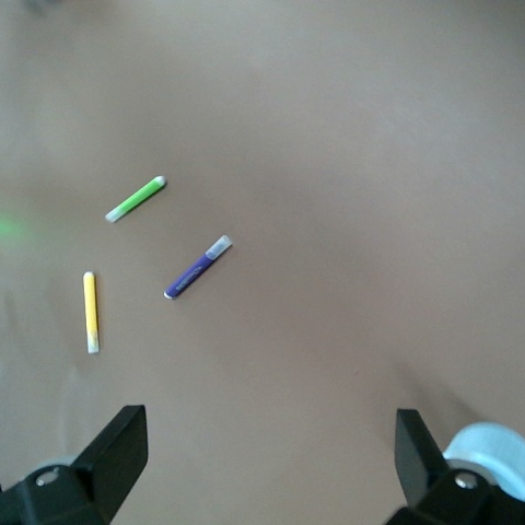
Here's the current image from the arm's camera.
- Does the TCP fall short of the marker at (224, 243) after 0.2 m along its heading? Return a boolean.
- True
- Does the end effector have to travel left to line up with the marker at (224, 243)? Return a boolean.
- True
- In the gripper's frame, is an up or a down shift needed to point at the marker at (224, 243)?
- Up
